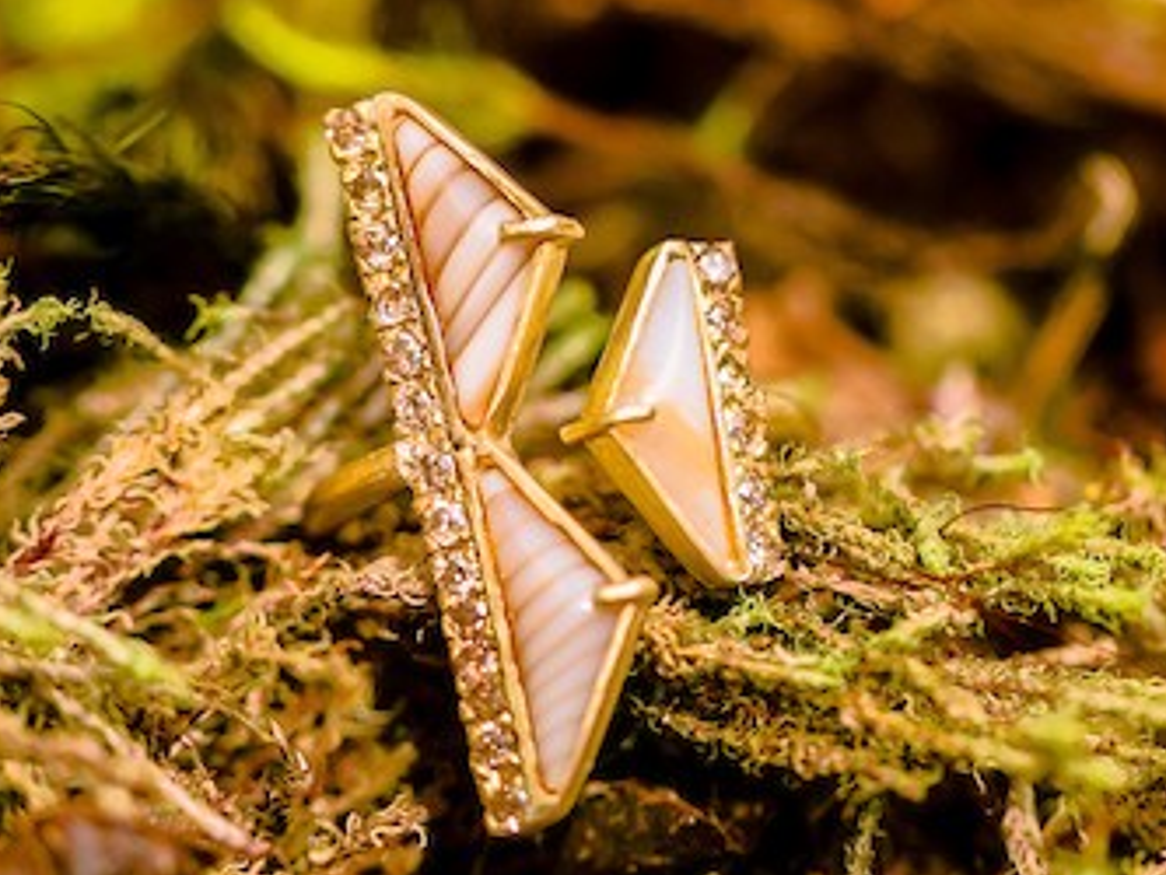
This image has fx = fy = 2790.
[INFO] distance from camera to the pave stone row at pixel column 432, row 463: 10.0cm
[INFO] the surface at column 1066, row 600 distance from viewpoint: 10.0cm
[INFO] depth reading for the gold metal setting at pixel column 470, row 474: 10.0cm
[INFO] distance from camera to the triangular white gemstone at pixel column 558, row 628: 9.7cm
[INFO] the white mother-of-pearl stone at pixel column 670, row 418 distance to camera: 10.0cm
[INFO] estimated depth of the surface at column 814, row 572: 10.1cm
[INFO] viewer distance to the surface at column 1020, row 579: 10.0cm
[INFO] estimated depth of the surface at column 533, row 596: 9.8cm
